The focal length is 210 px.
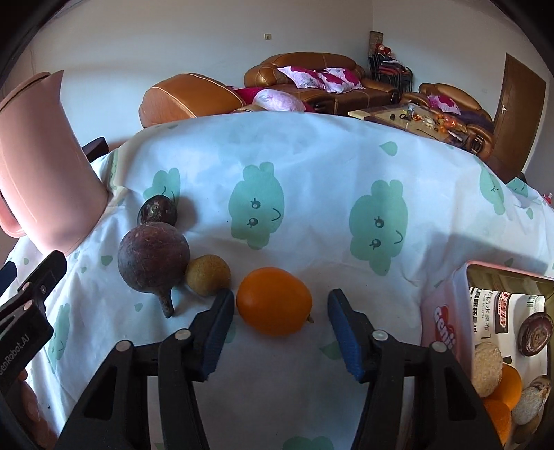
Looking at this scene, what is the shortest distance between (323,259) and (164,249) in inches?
3.97

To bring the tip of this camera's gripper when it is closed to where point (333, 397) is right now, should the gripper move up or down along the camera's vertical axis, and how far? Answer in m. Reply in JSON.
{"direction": "down", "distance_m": 0.048}

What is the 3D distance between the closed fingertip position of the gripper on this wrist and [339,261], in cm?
4.6

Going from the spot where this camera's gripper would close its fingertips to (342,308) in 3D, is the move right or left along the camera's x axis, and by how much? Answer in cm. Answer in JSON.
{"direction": "right", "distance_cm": 2.8}

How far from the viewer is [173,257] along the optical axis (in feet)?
0.375

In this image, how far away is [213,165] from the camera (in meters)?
0.162

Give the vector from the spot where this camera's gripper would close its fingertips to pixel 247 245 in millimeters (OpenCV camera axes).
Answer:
(-24, -31, 25)

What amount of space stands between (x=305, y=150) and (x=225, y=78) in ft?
7.941

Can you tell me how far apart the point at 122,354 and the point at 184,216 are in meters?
0.138

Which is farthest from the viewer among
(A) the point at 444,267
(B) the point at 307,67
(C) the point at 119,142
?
(B) the point at 307,67

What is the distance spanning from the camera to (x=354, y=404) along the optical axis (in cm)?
8.2

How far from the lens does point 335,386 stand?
0.297 feet

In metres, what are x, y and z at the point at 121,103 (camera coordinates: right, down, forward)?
(-1.447, -1.238, 1.235)

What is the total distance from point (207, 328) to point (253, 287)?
3.3cm

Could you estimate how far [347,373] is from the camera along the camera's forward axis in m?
0.094

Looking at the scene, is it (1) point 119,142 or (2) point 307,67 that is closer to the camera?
(1) point 119,142

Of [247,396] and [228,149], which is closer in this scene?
[247,396]

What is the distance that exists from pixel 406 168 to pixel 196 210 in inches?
6.77

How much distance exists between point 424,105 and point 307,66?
175.6 cm

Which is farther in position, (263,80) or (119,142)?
(263,80)

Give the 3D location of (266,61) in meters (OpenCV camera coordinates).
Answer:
(-0.151, -2.051, 1.828)

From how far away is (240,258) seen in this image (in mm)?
147

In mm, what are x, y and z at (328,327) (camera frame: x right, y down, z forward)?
(28, 51, 113)

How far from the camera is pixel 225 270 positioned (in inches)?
4.88

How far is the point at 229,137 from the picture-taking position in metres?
0.159

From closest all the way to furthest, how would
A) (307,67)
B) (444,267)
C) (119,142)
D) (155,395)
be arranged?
(155,395) → (444,267) → (119,142) → (307,67)

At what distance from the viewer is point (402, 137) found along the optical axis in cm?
12.9
